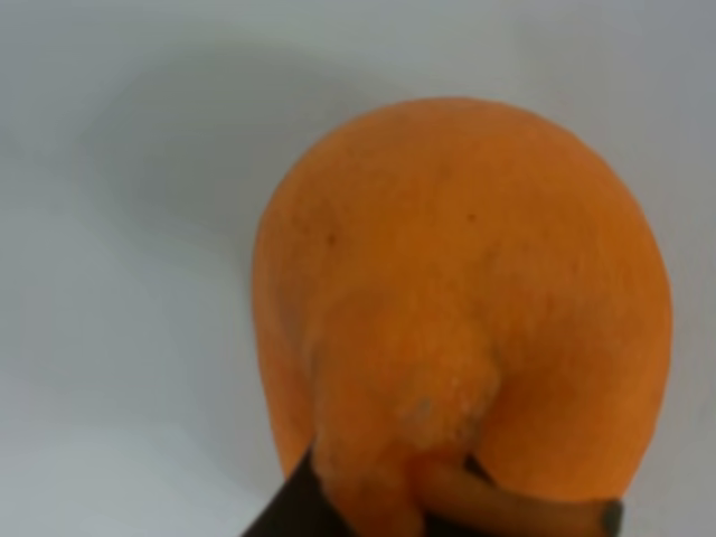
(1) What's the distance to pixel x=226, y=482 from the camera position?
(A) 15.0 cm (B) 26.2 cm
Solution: (A) 15.0 cm
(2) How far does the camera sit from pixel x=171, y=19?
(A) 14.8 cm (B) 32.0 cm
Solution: (A) 14.8 cm
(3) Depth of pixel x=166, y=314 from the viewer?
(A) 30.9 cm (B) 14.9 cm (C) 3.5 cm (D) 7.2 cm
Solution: (B) 14.9 cm
